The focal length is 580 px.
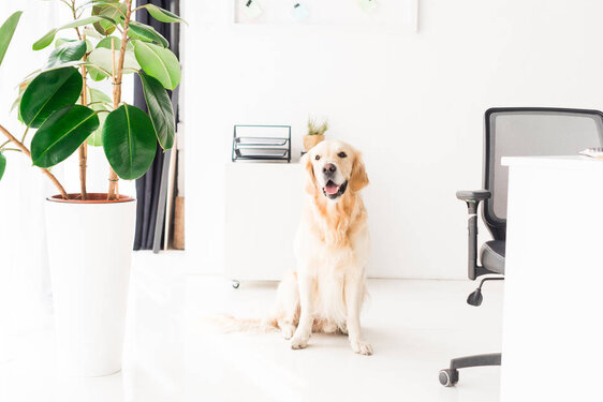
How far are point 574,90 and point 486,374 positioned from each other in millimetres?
2179

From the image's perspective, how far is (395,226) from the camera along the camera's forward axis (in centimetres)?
350

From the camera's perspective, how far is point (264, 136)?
11.2 feet

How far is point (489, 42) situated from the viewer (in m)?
3.44

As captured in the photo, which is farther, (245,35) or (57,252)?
(245,35)

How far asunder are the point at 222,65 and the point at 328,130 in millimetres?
739

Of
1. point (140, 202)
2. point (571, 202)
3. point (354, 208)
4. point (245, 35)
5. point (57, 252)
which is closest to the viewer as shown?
point (571, 202)

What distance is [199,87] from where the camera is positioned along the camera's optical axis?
3.44 m

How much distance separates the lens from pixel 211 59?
3.43 m

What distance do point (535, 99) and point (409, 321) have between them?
169 cm

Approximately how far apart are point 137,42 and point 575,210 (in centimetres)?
137

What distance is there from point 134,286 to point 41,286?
24.4 inches

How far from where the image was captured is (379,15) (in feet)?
11.1

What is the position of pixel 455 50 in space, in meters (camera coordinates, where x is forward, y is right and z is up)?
(3.43, 0.92, 0.90)

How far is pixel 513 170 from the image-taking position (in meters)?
1.32

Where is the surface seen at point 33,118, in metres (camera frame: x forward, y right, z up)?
(1.69, -0.78, 0.24)

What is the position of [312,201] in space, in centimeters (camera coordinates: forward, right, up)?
(231, 5, 0)

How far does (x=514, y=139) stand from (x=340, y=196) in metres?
0.69

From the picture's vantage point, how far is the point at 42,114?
171cm

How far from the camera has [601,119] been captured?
2207 millimetres

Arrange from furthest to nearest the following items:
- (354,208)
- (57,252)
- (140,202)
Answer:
1. (140,202)
2. (354,208)
3. (57,252)

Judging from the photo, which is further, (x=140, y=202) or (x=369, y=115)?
(x=140, y=202)
